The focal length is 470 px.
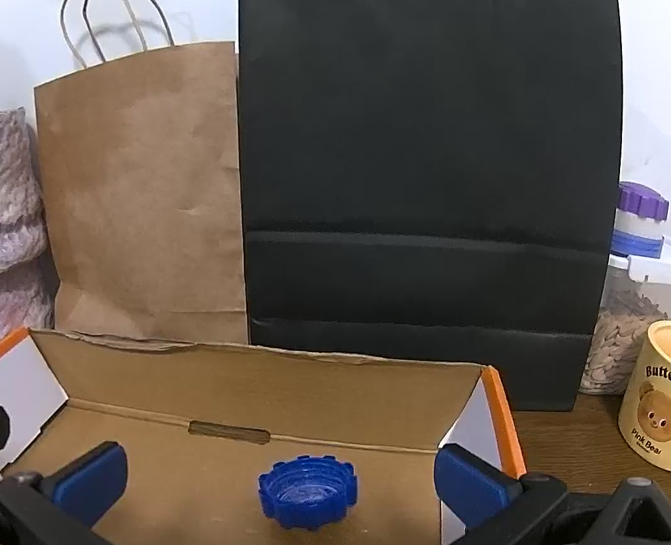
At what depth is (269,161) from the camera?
0.295m

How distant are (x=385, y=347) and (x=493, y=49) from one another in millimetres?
214

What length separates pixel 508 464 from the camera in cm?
18.6

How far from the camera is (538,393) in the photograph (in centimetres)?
32.7

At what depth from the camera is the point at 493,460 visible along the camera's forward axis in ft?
0.671

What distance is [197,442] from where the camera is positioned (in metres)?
0.289

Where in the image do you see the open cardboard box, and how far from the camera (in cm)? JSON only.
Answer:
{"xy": [498, 404], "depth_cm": 22.4}

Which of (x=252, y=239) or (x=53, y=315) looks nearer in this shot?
(x=252, y=239)

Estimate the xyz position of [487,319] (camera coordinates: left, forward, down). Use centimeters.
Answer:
(-10.6, 31.5, 3.0)

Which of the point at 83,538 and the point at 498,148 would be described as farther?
the point at 498,148

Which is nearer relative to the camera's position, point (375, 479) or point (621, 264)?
point (375, 479)

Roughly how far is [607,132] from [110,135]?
366mm

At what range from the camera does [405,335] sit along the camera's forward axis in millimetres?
326

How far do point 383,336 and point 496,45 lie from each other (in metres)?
0.210

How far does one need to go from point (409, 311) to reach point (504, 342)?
0.240 ft

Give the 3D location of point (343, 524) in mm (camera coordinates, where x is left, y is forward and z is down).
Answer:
(-7, 233, 137)

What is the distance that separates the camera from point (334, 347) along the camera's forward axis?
0.332 metres

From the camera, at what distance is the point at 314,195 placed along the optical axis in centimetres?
30.0
